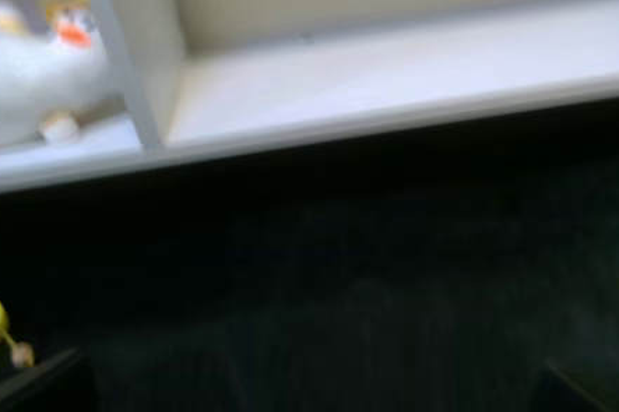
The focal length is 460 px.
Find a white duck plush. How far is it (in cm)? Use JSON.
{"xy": [14, 78], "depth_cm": 27.2}
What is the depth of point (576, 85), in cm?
29.3
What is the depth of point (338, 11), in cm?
43.0
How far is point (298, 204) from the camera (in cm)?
33.8
